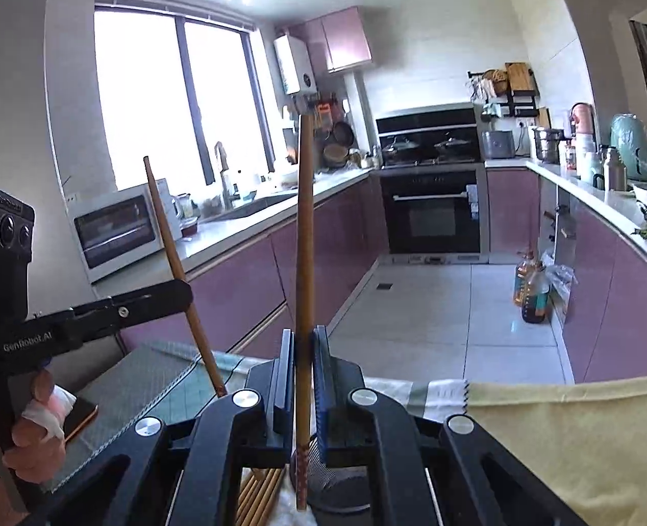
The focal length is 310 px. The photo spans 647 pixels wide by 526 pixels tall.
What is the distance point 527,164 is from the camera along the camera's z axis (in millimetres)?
1723

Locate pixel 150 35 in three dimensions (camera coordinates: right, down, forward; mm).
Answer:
(-998, -1362, 1280)

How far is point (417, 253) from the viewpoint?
2455 mm

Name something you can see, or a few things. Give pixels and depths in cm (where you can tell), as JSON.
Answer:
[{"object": "yellow cloth", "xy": [569, 439]}, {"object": "phone", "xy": [81, 416], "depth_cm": 35.2}, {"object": "mesh holder", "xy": [342, 516]}]

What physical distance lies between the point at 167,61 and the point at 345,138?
5.758ft

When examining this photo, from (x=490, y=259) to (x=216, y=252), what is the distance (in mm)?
2048

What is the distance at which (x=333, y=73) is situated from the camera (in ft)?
8.178

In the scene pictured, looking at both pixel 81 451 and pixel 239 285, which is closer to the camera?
pixel 81 451

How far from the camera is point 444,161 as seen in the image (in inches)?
85.44

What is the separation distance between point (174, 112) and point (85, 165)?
0.788 metres

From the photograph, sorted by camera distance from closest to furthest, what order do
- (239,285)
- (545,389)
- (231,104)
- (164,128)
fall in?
(545,389)
(239,285)
(164,128)
(231,104)

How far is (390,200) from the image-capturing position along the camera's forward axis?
236.9 cm

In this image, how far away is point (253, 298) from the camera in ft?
3.780

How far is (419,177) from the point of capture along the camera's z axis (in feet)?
7.244

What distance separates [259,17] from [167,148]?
151.9 cm

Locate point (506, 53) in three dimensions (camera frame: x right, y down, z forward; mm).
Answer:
(1619, -1775, 1896)

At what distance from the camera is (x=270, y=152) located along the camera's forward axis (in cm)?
242.1

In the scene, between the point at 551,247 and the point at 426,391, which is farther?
the point at 551,247
